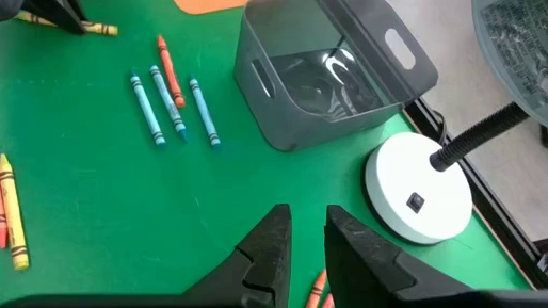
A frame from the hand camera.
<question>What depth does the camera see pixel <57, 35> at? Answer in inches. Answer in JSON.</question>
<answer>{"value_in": 13.6}</answer>
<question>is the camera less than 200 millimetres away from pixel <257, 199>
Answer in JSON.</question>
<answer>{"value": false}</answer>
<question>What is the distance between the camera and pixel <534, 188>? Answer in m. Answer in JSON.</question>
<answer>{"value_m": 1.834}</answer>
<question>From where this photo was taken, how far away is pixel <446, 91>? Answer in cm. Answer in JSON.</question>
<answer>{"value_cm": 196.6}</answer>
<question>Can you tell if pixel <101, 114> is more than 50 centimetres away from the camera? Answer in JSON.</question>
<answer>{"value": false}</answer>
